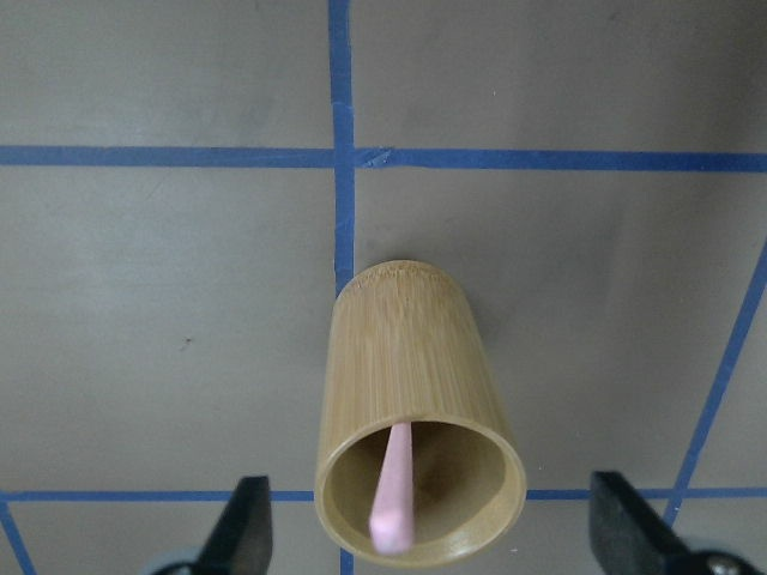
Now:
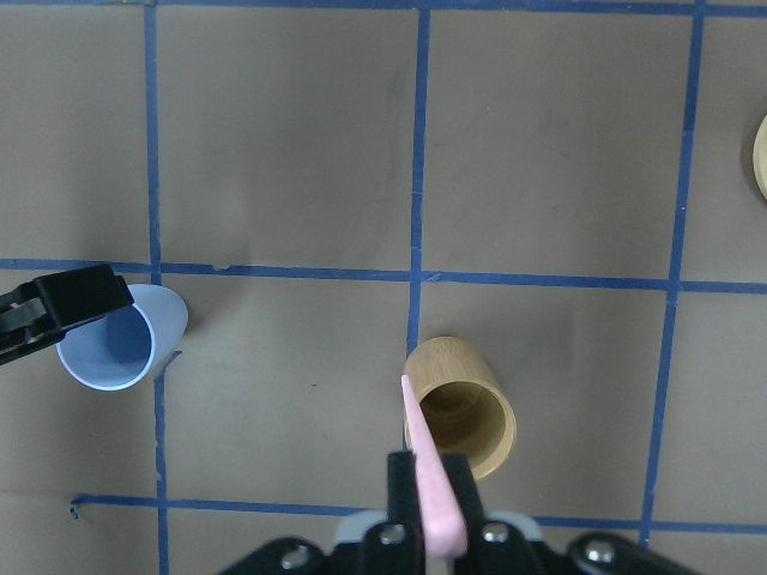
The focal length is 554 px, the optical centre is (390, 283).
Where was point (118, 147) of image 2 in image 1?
out of view
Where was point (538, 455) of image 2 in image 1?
[533, 419]
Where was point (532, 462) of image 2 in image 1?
[524, 428]
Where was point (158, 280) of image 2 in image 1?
out of view
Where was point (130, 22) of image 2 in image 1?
out of view
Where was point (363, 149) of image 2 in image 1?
out of view
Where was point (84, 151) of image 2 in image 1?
out of view
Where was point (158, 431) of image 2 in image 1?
out of view
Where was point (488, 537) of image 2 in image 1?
on the gripper
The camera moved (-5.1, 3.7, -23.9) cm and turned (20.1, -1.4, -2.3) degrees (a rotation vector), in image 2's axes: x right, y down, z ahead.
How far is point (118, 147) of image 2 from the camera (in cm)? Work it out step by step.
In image 1: out of view, so can't triangulate
Depth ≈ 51.3 cm
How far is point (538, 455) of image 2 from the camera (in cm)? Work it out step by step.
In image 1: (533, 419)
Lens distortion: small
Corrected for the turn = (533, 419) rotated by (-20.1, 1.4, 2.3) degrees = (563, 665)
Parallax in y = 665 − 455 = 210 px
Pixels from centre = 665 − 283 = 382 px
Depth = (focal length × move down − pixels from centre × move ahead) ÷ parallax = (554 × 3.7 − 382 × (-23.9)) ÷ 210 = (2049.8 − (-9129.8)) ÷ 210 = 11179.6 ÷ 210 = 53.2 cm
